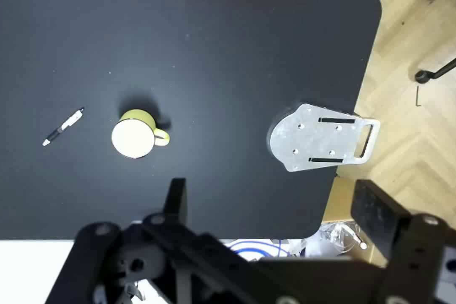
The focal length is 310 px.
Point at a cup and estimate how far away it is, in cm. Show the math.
Location: (136, 136)
Edges: (119, 152), (154, 120)
Apparent size = √((154 - 119)² + (152 - 120)²) = 47 px
Physical size ≈ 10.6 cm
Depth = focal length × physical size / apparent size = 310 × 10.6 / 47 = 69.9 cm
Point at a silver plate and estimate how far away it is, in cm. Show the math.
Location: (316, 135)
Edges: (316, 167), (330, 110)
Apparent size = √((330 - 316)² + (167 - 110)²) = 59 px
Physical size ≈ 16.0 cm
Depth = focal length × physical size / apparent size = 310 × 16.0 / 59 = 84.1 cm
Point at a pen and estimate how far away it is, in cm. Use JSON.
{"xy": [77, 114], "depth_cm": 73.4}
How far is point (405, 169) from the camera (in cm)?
180.9
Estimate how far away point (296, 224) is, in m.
0.94
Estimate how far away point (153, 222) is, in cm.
11.4
